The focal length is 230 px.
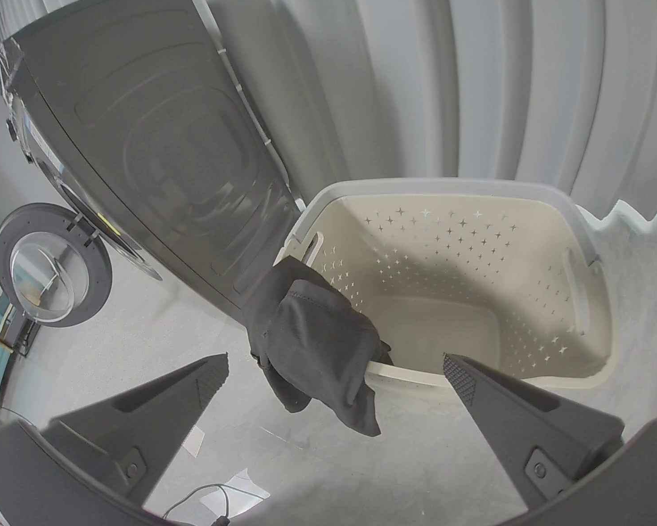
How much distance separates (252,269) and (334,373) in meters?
0.417

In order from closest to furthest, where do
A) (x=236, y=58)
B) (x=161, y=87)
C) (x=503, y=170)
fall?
(x=161, y=87) → (x=236, y=58) → (x=503, y=170)

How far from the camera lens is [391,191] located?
33.9 cm

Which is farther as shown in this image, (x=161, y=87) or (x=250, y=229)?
(x=250, y=229)

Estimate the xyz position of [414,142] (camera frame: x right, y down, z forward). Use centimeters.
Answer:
(23.9, -32.9, 56.6)

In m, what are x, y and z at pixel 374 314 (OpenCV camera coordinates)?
(0.117, 0.131, 0.582)

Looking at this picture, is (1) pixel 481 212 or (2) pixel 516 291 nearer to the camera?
(1) pixel 481 212

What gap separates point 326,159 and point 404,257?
44.8 cm

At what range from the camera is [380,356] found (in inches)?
9.42

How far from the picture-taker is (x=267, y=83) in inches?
20.28

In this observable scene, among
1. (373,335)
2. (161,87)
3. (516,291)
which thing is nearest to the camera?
(373,335)

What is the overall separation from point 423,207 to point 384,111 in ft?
1.288

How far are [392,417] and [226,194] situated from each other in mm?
589

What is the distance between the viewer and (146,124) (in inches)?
11.05

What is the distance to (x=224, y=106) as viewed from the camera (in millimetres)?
406

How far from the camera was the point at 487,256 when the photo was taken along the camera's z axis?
357 millimetres

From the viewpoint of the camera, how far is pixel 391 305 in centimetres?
58.0

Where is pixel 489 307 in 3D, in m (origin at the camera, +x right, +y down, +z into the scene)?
(0.372, 0.111, 0.471)

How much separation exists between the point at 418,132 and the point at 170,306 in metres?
1.100

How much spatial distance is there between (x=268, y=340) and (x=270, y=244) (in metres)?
0.422

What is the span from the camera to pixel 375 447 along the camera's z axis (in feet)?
1.332

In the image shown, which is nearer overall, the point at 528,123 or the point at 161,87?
the point at 161,87

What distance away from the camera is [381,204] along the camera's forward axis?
36.3 cm
